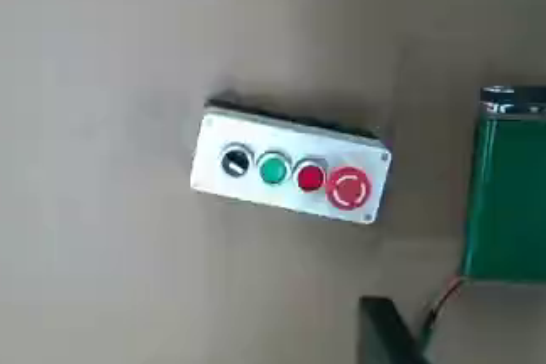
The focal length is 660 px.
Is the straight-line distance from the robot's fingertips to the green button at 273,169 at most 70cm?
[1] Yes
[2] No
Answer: [1]
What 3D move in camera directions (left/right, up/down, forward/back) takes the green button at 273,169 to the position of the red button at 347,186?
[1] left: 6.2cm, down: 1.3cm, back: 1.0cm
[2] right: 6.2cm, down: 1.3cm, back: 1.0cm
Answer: [2]
